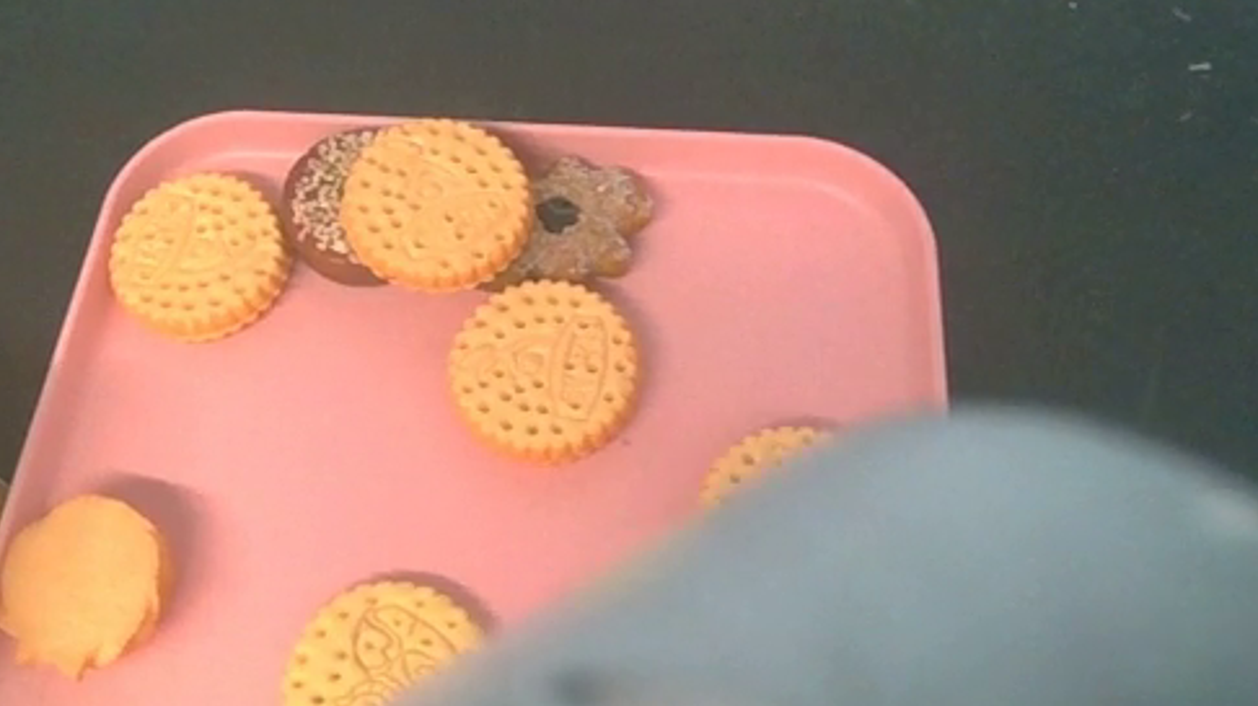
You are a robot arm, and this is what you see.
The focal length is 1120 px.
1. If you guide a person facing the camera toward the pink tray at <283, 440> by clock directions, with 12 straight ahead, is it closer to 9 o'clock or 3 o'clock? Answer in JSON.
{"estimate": "3 o'clock"}
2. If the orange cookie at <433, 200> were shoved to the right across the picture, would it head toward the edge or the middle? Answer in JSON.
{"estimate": "the middle"}
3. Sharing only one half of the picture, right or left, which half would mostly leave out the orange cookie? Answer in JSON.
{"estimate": "right"}
